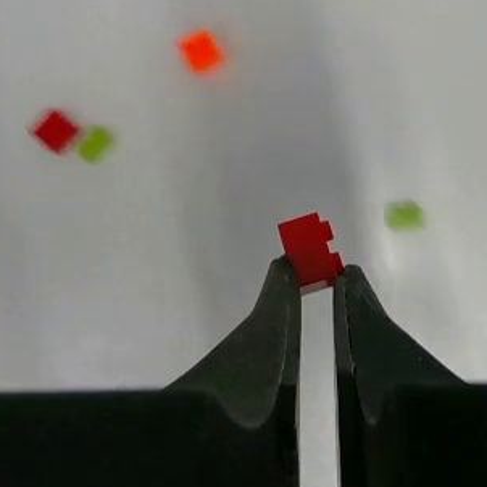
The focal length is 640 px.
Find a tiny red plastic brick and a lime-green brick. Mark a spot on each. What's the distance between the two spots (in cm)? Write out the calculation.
Tiny red plastic brick: pixel (307, 236), depth ~ 15.0 cm
Lime-green brick: pixel (95, 144), depth ~ 30.5 cm
Offset across the image ~ 11.2 cm
Depth offset = 30.5 - 15.0 = 15.5 cm
Total distance = sqrt(offset across the image**2 + depth offset**2) = sqrt(11.2**2 + 15.5**2) = 19.1 cm
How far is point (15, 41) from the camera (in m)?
0.308
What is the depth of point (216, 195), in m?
0.305
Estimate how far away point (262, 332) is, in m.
0.099
